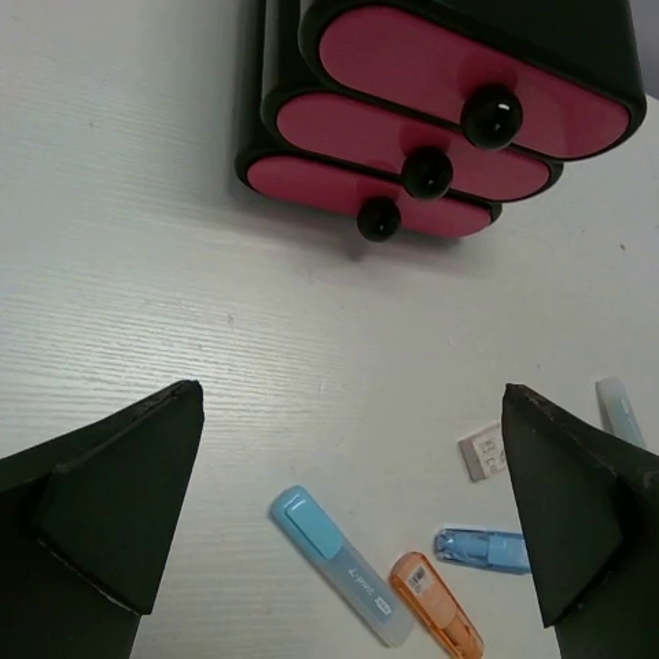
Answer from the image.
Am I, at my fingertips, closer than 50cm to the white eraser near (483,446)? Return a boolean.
true
